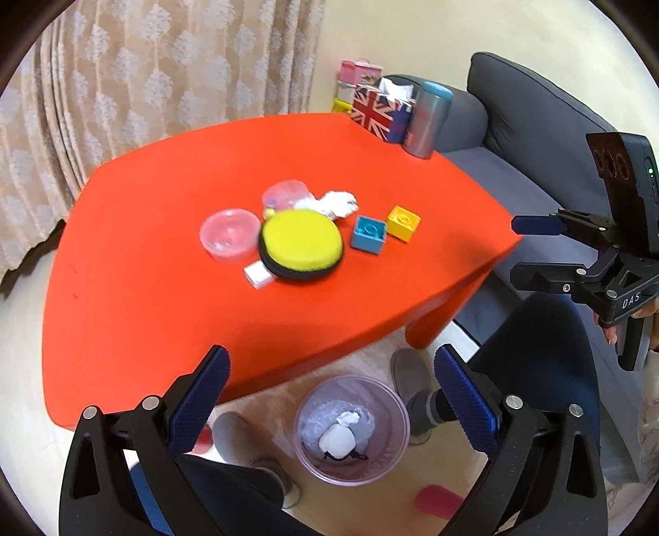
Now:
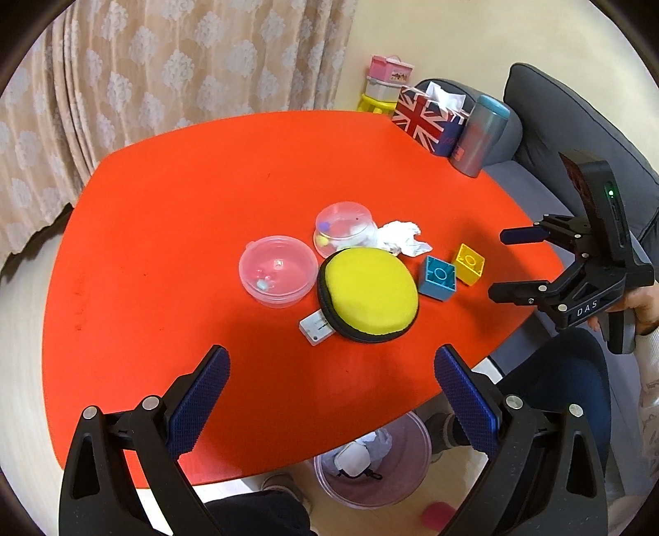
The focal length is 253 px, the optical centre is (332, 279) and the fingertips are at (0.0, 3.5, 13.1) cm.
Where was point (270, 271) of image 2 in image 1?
[225, 237]
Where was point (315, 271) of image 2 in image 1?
[257, 231]
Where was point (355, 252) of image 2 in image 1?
[288, 213]
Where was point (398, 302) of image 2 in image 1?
[322, 246]
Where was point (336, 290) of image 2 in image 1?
[269, 239]
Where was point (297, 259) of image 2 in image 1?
[245, 224]
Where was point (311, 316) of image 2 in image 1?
[255, 265]
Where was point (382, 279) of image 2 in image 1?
[310, 230]
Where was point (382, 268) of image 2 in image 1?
[309, 222]
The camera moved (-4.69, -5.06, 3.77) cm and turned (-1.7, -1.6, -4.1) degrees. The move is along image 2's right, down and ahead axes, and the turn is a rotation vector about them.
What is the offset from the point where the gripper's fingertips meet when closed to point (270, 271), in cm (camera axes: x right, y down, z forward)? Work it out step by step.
In image 1: (225, 237)
Lens distortion: too large to triangulate
Estimated depth ≈ 20.2 cm
Right of the camera = (x - centre x) * depth / focal length = (270 - 332) * 20.2 / 253 = -5.0 cm
Down from the camera = (y - centre y) * depth / focal length = (271 - 279) * 20.2 / 253 = -0.6 cm
From the fingertips = (right, down, depth) - fingertips = (-5.0, -0.6, 20.2) - (0.0, 3.5, 13.1) = (-5.0, -4.1, 7.1) cm
Would the fingertips close on that exact spot? no
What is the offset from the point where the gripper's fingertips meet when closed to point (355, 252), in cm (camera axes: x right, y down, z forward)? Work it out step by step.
In image 1: (288, 213)
Lens distortion: small
With the camera's turn undone = (288, 213) rotated by (1.7, 1.6, 4.1) degrees = (300, 202)
Parallax in x = 300 - 355 = -55 px
Pixels from centre = 300 - 332 = -32 px
Depth = (focal length * move right - pixels from centre * move ahead) / parallax = (253 * (-4.69) - (-32) * 3.77) / (-55) = (-1186.57 - (-120.64)) / (-55) = -1065.93 / (-55) = 19.4 cm
Right of the camera = (x - centre x) * depth / focal length = (355 - 332) * 19.4 / 253 = 1.8 cm
Down from the camera = (y - centre y) * depth / focal length = (252 - 279) * 19.4 / 253 = -2.1 cm
From the fingertips = (right, down, depth) - fingertips = (1.8, -2.1, 19.4) - (0.0, 3.5, 13.1) = (1.8, -5.6, 6.3) cm
Would the fingertips close on that exact spot? no
